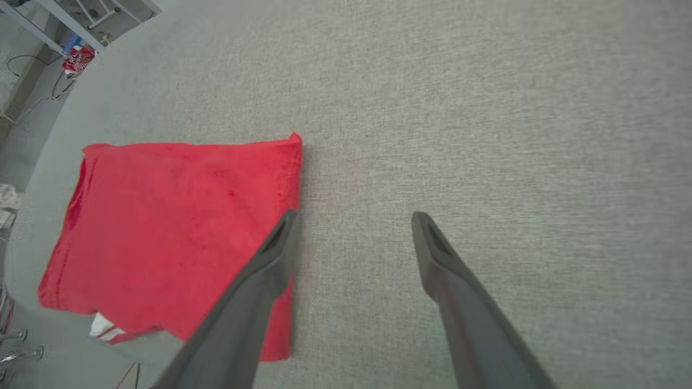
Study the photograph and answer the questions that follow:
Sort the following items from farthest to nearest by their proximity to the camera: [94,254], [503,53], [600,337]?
[94,254] > [503,53] > [600,337]

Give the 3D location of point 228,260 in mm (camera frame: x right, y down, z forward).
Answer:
(-72, 41, 163)

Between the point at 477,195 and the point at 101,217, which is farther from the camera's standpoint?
the point at 101,217

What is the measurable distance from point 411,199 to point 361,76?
0.324 feet

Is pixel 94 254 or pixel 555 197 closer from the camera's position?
pixel 555 197

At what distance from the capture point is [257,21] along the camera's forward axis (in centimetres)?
26.9

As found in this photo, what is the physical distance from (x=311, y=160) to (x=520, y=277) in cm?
14.1

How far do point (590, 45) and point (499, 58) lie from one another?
1.84 inches

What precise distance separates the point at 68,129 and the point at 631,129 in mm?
658

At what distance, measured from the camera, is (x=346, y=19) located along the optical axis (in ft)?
0.713

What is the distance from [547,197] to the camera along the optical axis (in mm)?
130

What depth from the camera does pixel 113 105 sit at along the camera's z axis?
1.146ft

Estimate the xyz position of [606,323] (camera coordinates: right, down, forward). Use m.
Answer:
(0.114, 0.057, 0.110)

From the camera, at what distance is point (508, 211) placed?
0.135 metres

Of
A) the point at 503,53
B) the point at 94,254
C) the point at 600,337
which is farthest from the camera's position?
the point at 94,254

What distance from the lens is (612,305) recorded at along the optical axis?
11.0cm

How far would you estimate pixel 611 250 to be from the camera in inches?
4.52

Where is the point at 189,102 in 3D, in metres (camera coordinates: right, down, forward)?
(-0.160, -0.094, 0.270)

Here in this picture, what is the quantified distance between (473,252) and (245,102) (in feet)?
0.699

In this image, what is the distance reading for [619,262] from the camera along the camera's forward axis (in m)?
0.113

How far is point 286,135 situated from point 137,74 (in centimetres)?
30.0

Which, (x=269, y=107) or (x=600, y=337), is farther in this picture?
(x=269, y=107)

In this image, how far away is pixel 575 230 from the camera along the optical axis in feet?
0.401
